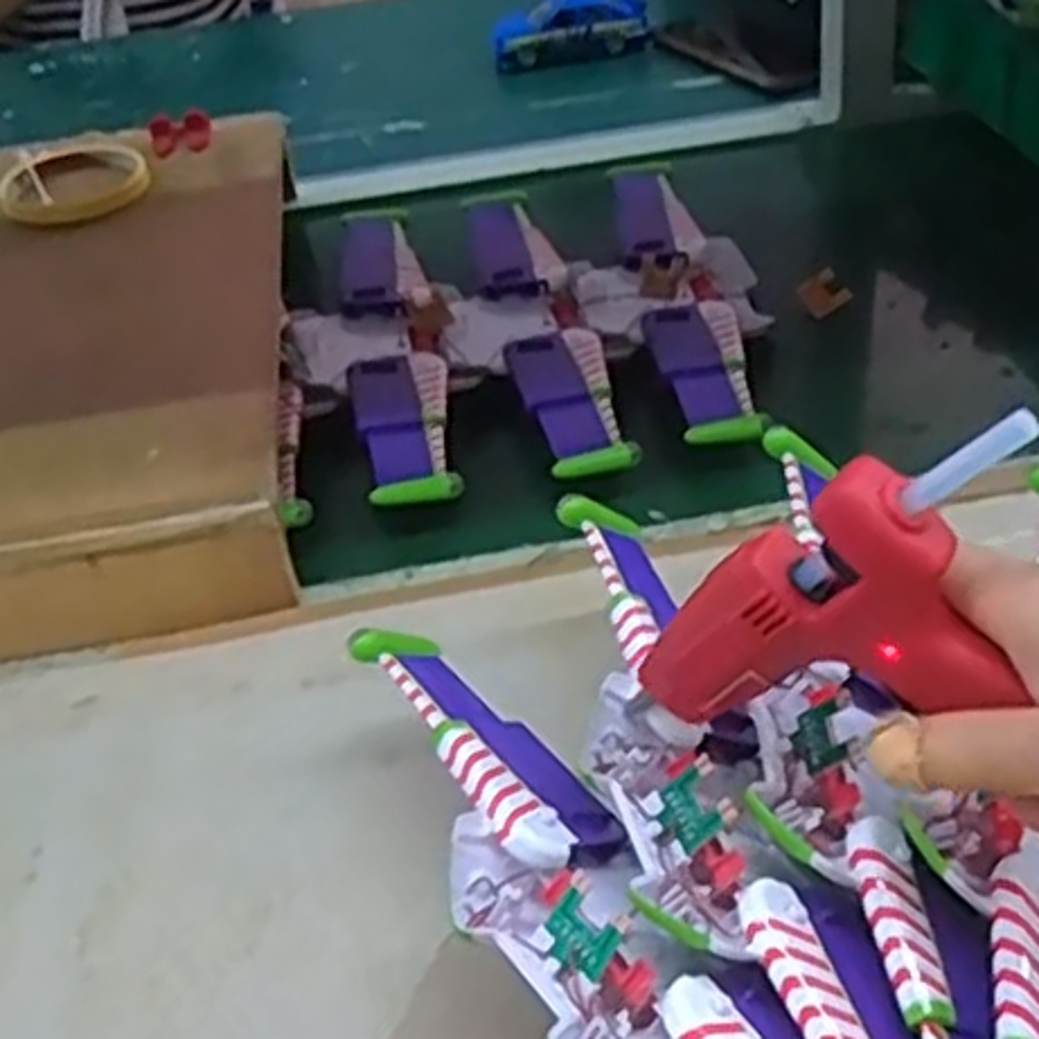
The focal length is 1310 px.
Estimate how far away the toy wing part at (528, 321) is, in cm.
74.5
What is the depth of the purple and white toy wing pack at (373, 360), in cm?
73.5
